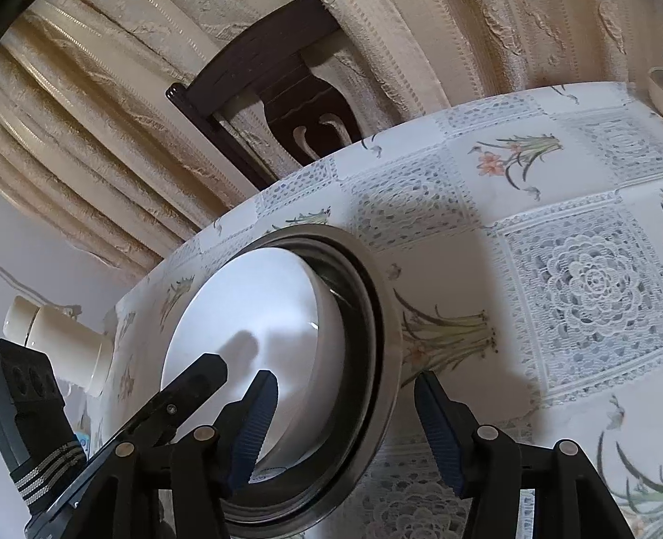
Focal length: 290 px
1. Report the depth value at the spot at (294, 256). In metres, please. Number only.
0.132
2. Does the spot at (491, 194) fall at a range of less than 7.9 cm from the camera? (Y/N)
N
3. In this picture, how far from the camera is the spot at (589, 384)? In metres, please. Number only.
0.080
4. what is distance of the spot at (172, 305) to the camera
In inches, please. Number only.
13.2
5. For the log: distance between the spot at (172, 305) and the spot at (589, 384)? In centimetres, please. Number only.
40.8
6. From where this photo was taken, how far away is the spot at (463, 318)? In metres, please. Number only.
0.134
